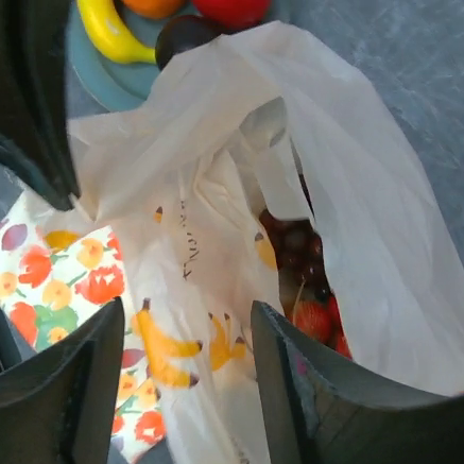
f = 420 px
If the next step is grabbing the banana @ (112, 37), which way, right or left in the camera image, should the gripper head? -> left
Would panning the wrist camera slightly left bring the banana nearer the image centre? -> yes
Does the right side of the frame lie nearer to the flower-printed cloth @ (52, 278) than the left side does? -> no
